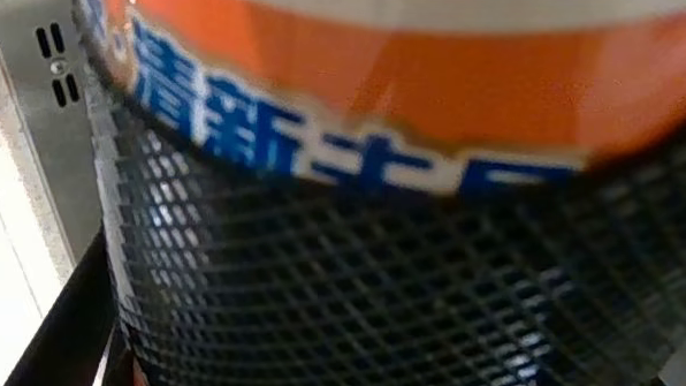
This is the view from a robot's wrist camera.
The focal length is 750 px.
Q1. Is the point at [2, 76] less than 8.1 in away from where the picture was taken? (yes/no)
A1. no

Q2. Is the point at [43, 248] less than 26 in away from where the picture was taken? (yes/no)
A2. yes

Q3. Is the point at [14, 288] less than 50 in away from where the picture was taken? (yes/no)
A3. yes

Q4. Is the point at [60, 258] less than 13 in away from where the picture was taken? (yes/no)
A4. no

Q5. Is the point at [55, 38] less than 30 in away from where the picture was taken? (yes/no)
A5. yes

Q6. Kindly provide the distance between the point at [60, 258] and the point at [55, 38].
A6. roughly 14.4 cm

